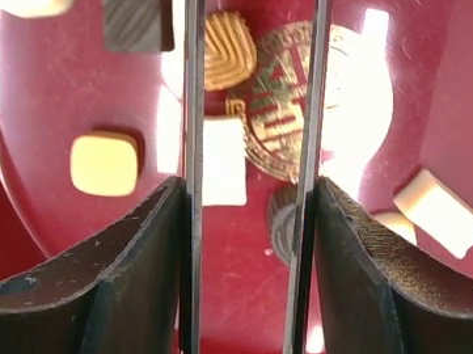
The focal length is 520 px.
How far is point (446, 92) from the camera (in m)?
0.220
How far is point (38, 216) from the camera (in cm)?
23.3
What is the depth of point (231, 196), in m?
0.213
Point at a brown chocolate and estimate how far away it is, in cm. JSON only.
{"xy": [138, 15], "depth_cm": 19.5}
